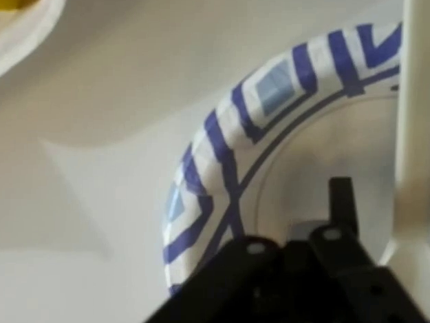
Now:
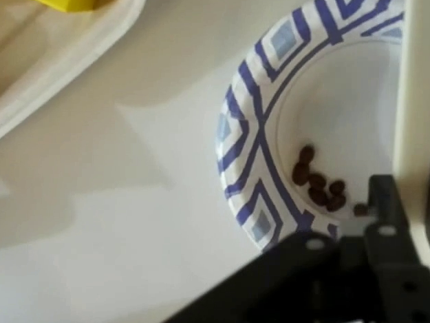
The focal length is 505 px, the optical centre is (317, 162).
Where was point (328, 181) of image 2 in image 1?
hidden
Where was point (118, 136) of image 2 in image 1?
[42, 182]
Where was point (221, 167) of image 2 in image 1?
[166, 258]
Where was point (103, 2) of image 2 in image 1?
[29, 1]
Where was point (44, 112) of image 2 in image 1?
out of view
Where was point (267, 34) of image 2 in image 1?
[253, 76]
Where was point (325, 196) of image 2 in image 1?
hidden
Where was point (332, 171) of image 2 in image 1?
hidden
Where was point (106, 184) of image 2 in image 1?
[21, 244]
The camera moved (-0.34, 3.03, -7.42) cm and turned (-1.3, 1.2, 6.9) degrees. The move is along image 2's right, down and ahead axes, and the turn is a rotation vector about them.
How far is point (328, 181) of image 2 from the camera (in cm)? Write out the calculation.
Match in image 1: hidden, so can't triangulate
Depth ≈ 27.4 cm
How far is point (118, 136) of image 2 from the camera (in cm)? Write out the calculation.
Match in image 1: (42, 182)
Lens distortion: small
Corrected for the turn = (42, 182) rotated by (1.3, -1.2, -6.9) degrees = (32, 205)
Parallax in x = 32 - 118 = -86 px
Pixels from centre = 32 - 317 = -285 px
Depth = (focal length * move right - pixels from centre * move ahead) / parallax = (505 * (-0.34) - (-285) * (-7.42)) / (-86) = (-171.7 - 2114.7) / (-86) = -2286.4 / (-86) = 26.6 cm
